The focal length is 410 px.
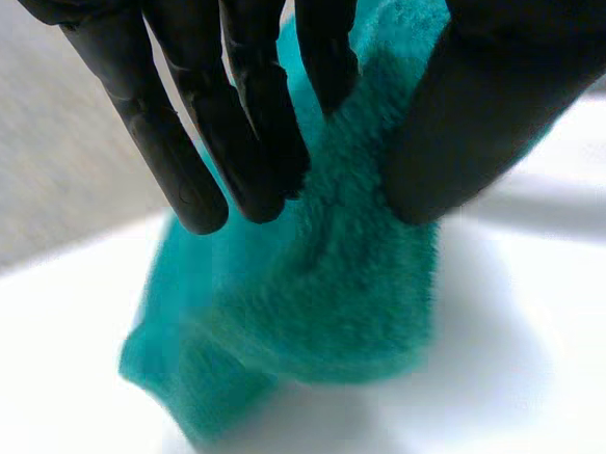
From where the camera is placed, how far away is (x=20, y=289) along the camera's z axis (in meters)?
0.552

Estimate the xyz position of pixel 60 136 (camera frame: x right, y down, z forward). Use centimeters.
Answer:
(-37.3, -13.9, 63.2)

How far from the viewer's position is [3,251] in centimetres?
63.3

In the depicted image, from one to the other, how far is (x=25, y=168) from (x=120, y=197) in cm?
13.7

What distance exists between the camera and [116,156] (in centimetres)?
67.2

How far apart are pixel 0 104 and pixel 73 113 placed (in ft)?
0.297

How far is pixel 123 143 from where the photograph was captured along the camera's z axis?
672 mm

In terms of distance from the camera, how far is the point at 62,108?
0.625 metres

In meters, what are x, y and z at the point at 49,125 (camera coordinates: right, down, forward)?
(-0.384, -0.154, 0.622)

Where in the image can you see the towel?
(322, 285)

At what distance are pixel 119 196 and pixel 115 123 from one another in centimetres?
12.0

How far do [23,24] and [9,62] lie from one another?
58 mm

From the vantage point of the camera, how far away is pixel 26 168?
622mm

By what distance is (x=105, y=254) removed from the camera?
0.608 metres

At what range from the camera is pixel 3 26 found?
0.575m
